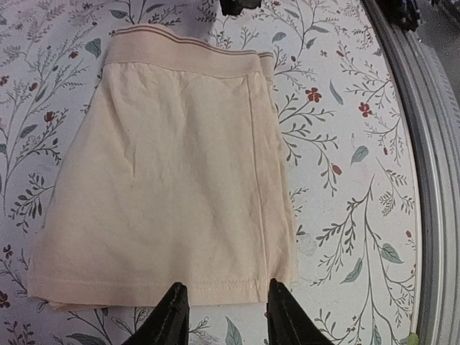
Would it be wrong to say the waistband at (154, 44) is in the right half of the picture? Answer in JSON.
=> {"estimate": "yes"}
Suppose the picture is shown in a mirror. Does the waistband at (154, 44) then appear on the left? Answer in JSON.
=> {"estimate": "no"}
